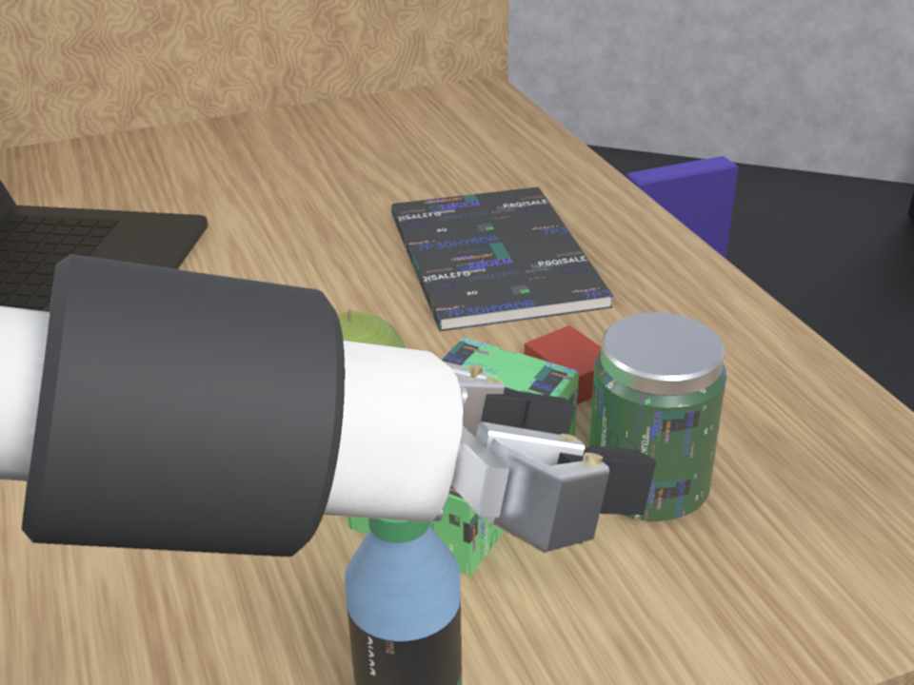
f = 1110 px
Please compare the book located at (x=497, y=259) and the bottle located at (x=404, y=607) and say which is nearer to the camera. bottle
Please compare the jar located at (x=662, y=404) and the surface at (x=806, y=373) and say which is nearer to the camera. jar located at (x=662, y=404)
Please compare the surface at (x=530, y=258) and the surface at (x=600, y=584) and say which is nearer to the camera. surface at (x=600, y=584)
